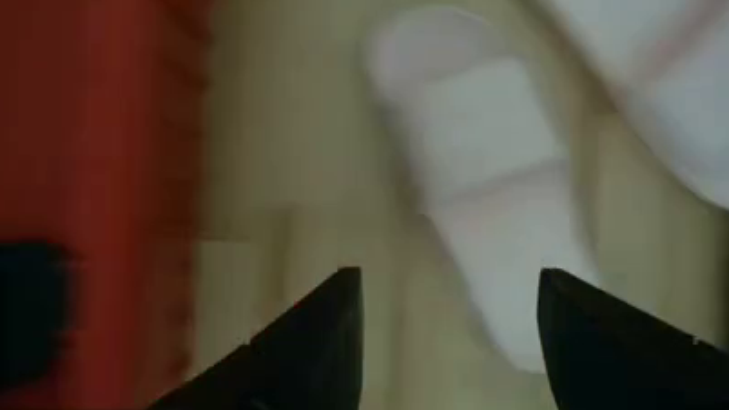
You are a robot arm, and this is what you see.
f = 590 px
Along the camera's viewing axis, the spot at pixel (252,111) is 405mm out.
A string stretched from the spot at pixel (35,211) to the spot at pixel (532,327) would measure 324mm.
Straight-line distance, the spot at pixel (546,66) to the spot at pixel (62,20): 323mm.
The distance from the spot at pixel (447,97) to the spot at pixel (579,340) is 285mm.
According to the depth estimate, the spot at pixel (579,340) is 85mm from the camera.
